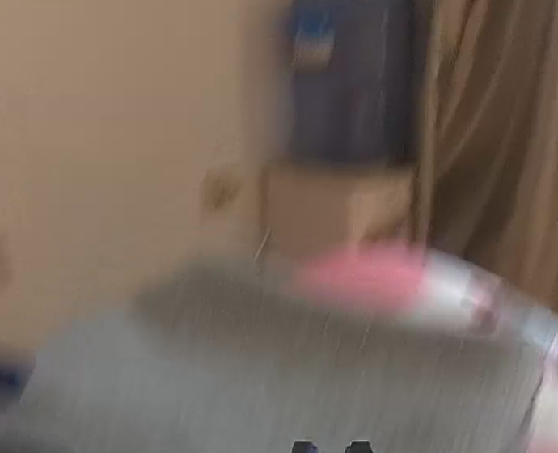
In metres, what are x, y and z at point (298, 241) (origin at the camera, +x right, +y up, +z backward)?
(0.045, -0.034, -1.399)

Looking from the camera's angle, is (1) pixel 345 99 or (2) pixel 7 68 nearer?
(2) pixel 7 68

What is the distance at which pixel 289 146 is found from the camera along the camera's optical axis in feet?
4.568

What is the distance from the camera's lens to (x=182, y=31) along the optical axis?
1.143 meters

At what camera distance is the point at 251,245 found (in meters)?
1.381

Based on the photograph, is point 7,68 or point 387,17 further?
point 387,17

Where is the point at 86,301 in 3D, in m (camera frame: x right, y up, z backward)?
(-0.370, -0.134, -1.125)

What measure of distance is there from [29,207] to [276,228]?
0.597 metres

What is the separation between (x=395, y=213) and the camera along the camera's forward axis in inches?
53.05

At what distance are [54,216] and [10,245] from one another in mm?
95

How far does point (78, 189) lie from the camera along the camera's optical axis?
42.19 inches

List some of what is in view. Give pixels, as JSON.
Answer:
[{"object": "grey garment", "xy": [277, 382]}]

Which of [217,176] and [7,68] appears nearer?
[7,68]

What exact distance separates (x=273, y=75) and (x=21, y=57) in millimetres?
560

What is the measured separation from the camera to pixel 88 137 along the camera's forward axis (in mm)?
1066

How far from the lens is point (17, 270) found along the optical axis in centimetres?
101.8

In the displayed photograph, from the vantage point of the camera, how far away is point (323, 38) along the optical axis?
4.269ft

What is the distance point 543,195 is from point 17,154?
3.437ft
